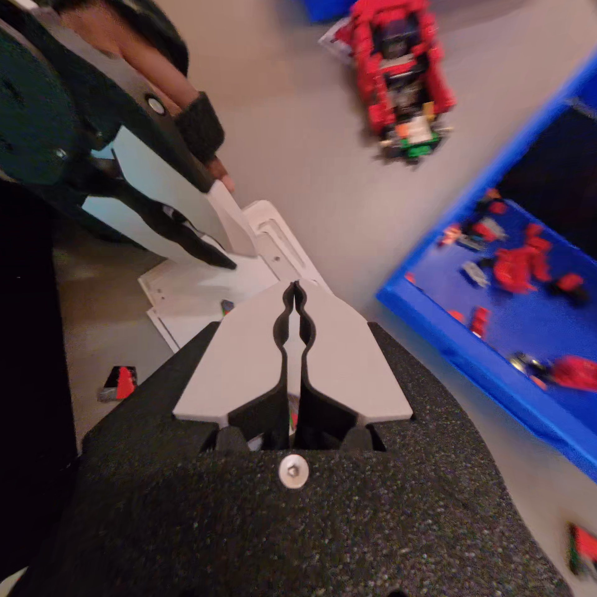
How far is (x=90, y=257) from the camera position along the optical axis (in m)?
0.220

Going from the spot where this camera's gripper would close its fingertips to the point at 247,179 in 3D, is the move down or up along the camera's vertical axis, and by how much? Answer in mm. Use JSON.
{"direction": "up", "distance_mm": 99}

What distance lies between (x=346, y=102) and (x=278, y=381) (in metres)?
0.272

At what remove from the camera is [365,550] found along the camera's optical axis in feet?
0.132

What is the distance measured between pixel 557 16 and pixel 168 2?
15.35 inches

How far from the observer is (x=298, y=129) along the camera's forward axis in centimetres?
23.4

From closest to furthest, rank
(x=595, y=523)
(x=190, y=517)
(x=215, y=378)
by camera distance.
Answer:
(x=190, y=517), (x=215, y=378), (x=595, y=523)

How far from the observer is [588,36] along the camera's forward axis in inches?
9.45

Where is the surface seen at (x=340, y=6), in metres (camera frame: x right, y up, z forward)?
(0.040, 0.279, 0.239)

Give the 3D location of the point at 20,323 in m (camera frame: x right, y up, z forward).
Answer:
(-0.202, -0.018, 0.182)

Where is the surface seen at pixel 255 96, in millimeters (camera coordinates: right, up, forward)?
(-41, 194, 241)

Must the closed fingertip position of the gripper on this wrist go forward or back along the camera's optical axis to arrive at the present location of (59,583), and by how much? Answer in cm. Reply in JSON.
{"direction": "back", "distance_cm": 10.6}

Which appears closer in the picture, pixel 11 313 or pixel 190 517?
pixel 190 517

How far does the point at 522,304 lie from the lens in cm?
20.0

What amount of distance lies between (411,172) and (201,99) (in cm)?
18.0

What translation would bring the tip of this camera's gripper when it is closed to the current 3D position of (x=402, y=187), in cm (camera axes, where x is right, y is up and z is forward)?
(9.4, 8.9, 7.9)

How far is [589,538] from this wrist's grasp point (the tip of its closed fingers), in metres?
0.264

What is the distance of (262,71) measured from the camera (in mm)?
245

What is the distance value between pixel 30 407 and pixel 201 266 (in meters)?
0.153

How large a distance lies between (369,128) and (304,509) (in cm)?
27.9

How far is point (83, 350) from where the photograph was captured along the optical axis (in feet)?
0.677

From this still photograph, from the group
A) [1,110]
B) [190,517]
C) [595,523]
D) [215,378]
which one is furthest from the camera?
[595,523]

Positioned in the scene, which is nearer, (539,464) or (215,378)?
(215,378)

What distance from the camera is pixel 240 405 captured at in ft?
0.216

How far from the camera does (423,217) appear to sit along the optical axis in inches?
8.57

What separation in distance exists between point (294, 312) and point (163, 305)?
0.111 m
